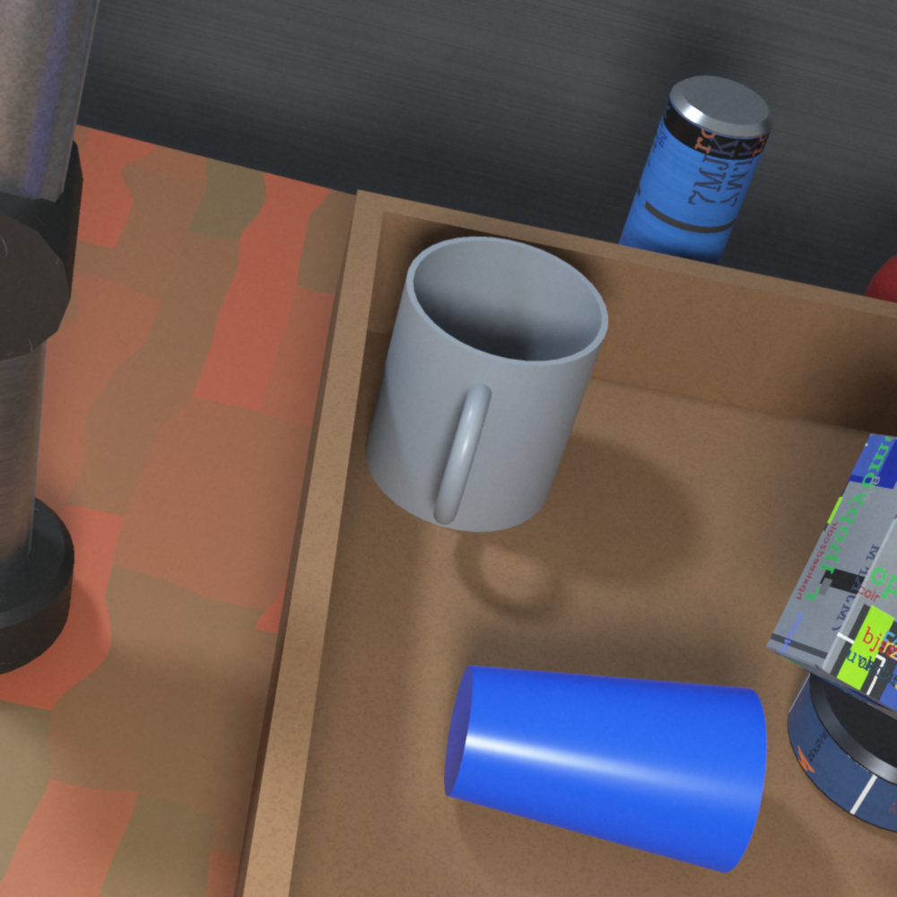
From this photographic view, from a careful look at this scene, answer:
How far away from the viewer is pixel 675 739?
1.995 feet

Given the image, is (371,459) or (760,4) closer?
(371,459)

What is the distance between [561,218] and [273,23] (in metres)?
0.26

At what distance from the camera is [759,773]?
23.85 inches

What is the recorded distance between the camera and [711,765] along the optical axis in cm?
60.6

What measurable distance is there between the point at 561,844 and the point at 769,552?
211 millimetres

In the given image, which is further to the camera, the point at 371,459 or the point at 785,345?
the point at 785,345

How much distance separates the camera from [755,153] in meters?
0.83

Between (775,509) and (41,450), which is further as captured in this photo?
(775,509)

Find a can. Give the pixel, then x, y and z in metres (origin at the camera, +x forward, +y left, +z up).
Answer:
(699, 169), at (0.832, -0.123, 0.137)

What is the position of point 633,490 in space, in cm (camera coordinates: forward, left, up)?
(80.5, -8.8, -2.0)

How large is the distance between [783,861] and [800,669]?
0.346 feet

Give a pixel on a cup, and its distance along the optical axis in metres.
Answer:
(613, 758), 0.605 metres

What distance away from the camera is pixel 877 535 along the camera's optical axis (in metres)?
0.60

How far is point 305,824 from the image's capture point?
62.4 centimetres

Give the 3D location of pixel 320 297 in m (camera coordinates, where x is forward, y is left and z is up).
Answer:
(0.868, 0.066, 0.078)

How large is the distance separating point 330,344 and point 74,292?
0.15m

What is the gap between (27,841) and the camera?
0.60 m

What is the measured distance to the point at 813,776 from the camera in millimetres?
686
